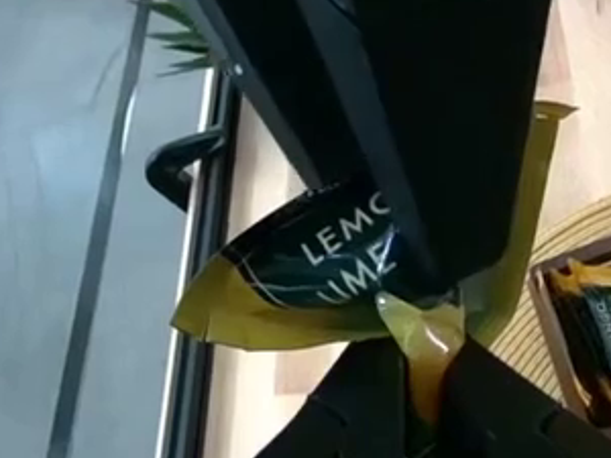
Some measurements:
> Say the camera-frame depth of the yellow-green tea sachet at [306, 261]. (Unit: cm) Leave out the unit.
9.5
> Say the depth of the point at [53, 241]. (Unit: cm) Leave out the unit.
210.9
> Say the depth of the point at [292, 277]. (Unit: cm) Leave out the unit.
9.5
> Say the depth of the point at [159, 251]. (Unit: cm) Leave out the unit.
184.3
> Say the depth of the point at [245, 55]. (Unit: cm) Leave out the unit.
9.9
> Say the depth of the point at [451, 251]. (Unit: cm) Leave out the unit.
8.4
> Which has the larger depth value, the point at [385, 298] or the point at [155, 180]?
point at [155, 180]
